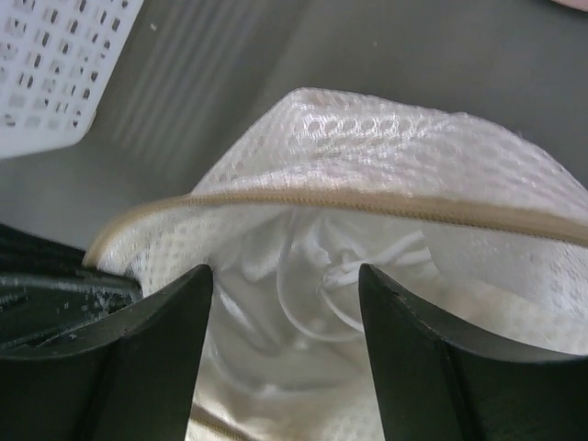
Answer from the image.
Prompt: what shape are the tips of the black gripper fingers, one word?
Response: Rounded

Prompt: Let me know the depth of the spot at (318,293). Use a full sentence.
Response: In camera coordinates, the spot at (318,293) has a depth of 17.4 cm.

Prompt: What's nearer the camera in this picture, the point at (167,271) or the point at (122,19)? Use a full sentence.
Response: Checking the point at (167,271) against the point at (122,19), the one with less depth is the point at (167,271).

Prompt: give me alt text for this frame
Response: Black gripper fingers over sheer white mesh fabric with tan trim on a grey surface.

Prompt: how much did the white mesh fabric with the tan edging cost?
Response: Can't tell from a photo.

